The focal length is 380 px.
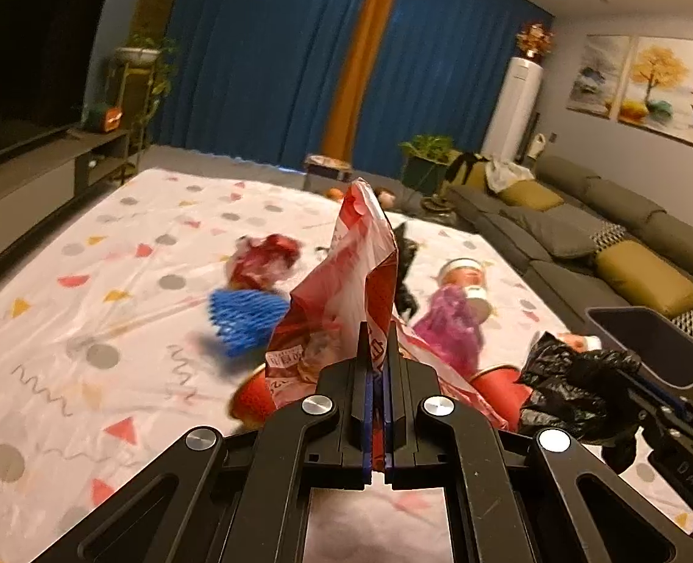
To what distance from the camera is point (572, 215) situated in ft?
6.659

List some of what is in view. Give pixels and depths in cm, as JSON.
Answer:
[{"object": "black bag", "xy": [578, 392], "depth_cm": 18.9}, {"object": "patterned sheet", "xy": [78, 343], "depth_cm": 26.6}]

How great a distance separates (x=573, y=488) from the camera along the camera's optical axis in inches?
2.11

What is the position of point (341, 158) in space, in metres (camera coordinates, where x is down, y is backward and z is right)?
(-1.104, -3.216, -0.053)

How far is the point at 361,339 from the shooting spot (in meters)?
0.113

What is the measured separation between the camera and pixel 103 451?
0.197 m

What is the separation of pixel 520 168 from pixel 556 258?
4.080 feet

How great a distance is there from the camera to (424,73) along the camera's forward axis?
293.9cm

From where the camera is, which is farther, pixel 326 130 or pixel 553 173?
pixel 326 130

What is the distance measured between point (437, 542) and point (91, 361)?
0.982 ft

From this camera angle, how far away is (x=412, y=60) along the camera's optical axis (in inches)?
112.98

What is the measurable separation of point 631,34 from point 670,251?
1.861 metres

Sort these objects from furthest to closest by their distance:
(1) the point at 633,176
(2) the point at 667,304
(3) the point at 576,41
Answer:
1. (3) the point at 576,41
2. (1) the point at 633,176
3. (2) the point at 667,304

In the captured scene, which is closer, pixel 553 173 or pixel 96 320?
pixel 96 320

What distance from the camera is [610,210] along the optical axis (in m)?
1.939

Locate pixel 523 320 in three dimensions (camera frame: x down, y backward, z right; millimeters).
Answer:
(65, -522, 268)

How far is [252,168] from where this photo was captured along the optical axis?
298.8 cm

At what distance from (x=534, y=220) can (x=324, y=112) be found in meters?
2.033
